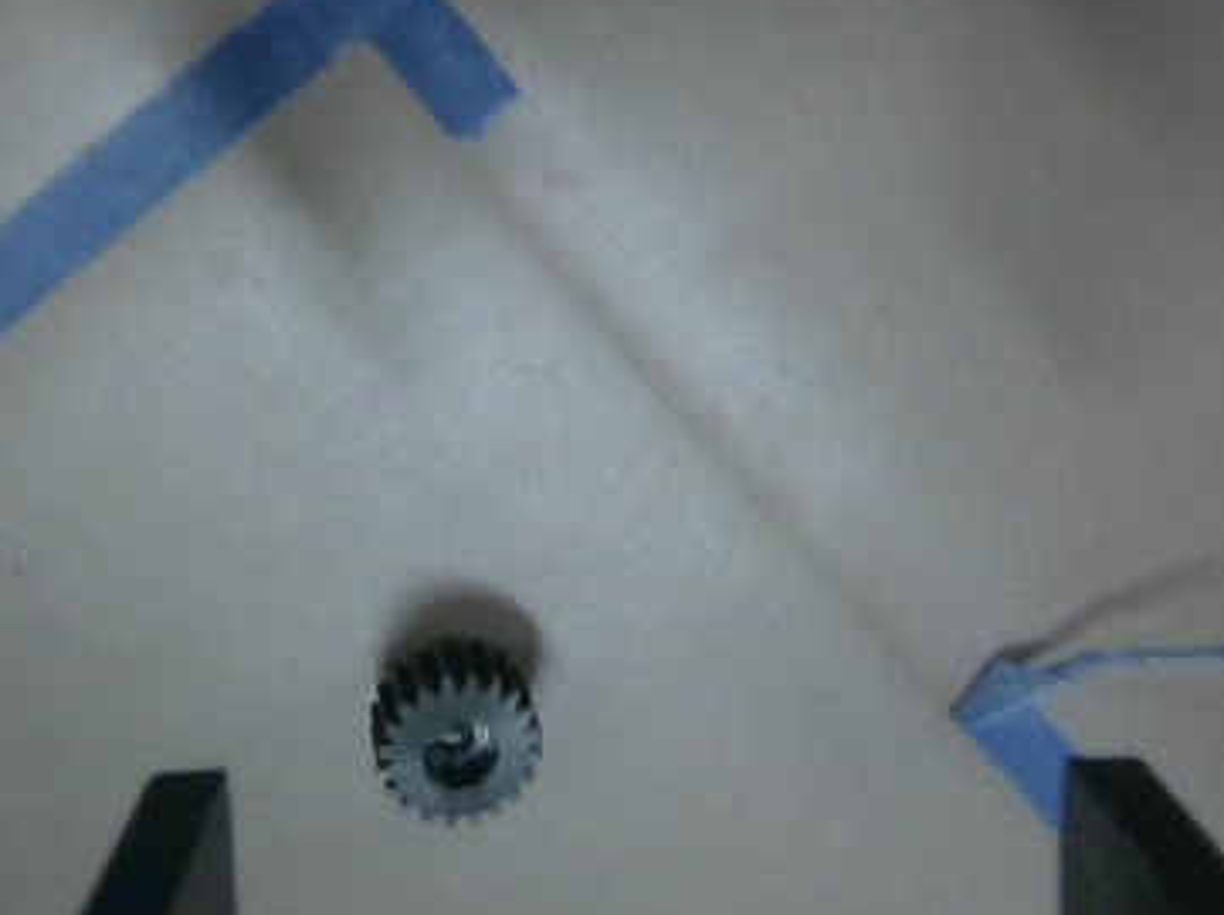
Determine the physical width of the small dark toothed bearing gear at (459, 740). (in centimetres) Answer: About 2.2 cm, judging by the image.
